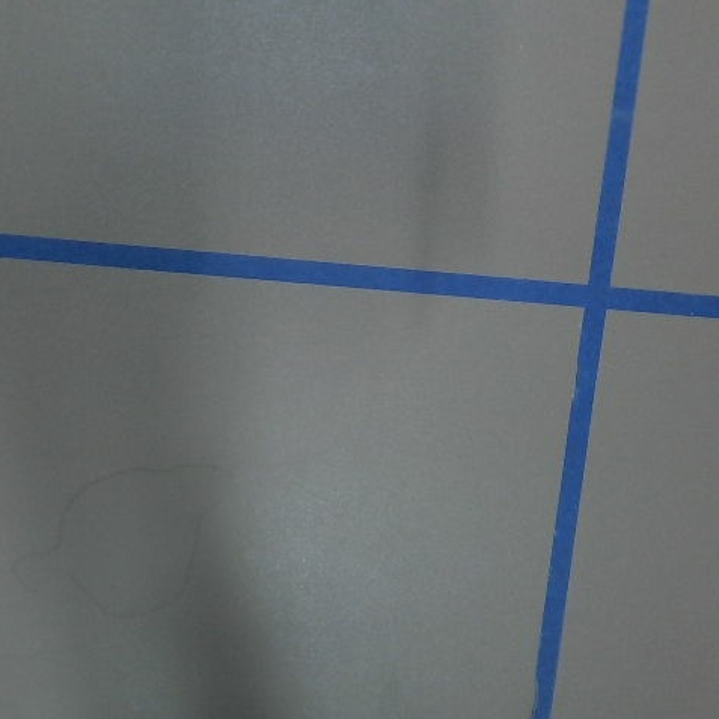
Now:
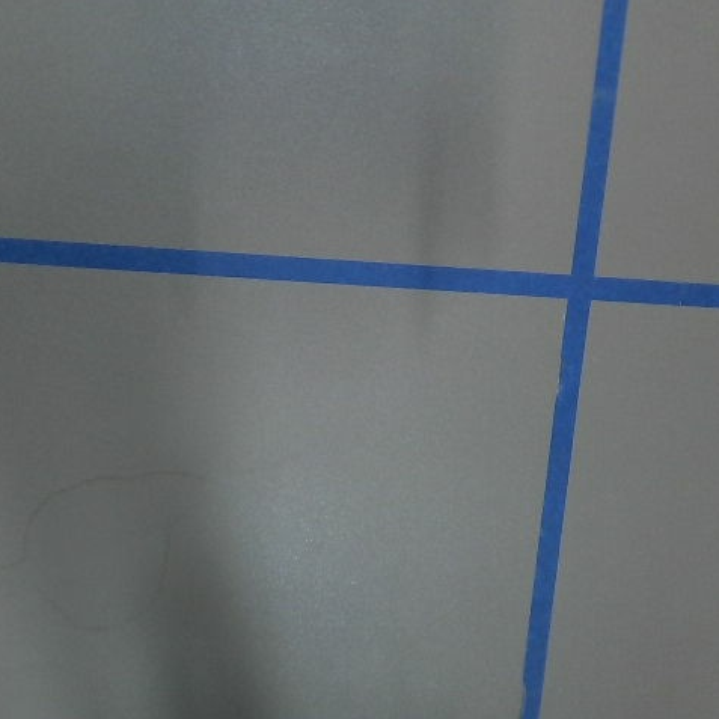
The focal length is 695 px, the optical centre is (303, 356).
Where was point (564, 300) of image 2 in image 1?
[580, 309]
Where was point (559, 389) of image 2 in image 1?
[575, 394]
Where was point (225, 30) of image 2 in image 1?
[264, 49]
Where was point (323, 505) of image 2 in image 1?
[346, 501]
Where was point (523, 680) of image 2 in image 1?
[536, 676]
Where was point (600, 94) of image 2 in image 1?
[618, 113]
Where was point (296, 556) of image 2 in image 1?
[319, 550]
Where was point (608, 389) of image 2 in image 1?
[622, 395]
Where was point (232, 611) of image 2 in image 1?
[257, 601]
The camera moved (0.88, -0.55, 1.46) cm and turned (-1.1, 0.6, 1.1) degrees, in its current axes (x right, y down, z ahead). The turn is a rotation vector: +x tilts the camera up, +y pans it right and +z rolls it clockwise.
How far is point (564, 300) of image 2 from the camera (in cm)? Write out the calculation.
Match in image 1: (580, 309)
Lens distortion: small
Without the rotation = (580, 309) rotated by (1.1, -0.6, -1.1) degrees = (571, 291)
Disparity in y = 291 − 300 = -9 px, too small to triangulate
Depth by eye ≈ 29.6 cm
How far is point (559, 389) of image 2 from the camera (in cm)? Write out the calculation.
Match in image 1: (575, 394)
Lens distortion: small
Without the rotation = (575, 394) rotated by (1.1, -0.6, -1.1) degrees = (567, 375)
Disparity in y = 375 − 389 = -14 px
Pixels from centre = 375 − 356 = 19 px
Depth = (focal length × move down − pixels from centre × move ahead) ÷ disparity = (695 × (-0.55) − 19 × 1.46) ÷ (-14) = (-382.25 − 27.74) ÷ (-14) = -409.99 ÷ (-14) = 29.3 cm
